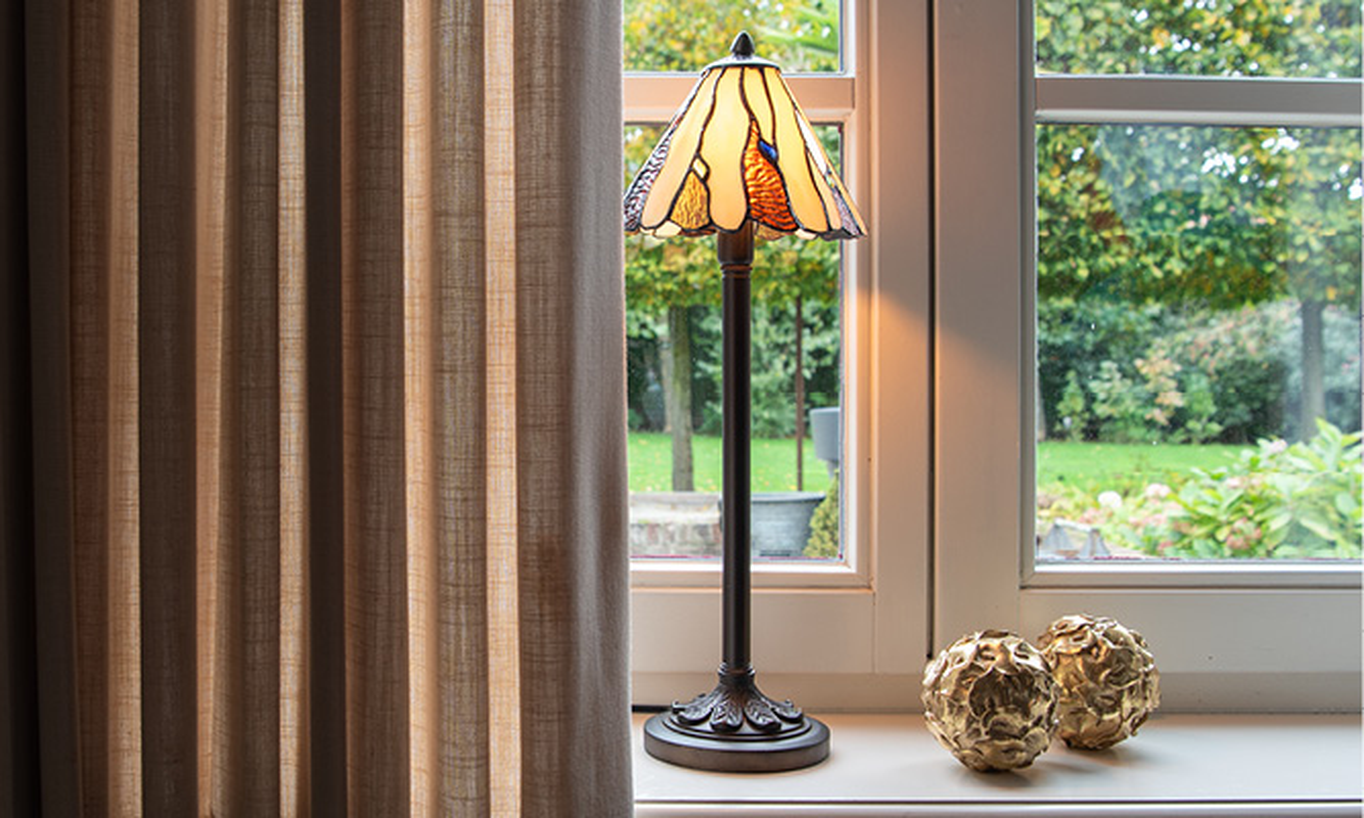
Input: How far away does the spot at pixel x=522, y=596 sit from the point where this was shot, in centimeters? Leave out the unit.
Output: 141
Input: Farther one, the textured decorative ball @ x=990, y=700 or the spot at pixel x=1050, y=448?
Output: spot at pixel x=1050, y=448
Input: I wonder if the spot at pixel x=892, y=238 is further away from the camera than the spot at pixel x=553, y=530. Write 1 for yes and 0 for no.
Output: 1
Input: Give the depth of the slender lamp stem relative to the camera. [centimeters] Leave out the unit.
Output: 149
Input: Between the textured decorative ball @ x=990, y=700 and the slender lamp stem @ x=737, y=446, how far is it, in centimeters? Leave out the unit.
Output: 28
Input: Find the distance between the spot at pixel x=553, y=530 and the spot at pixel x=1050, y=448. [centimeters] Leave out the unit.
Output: 51
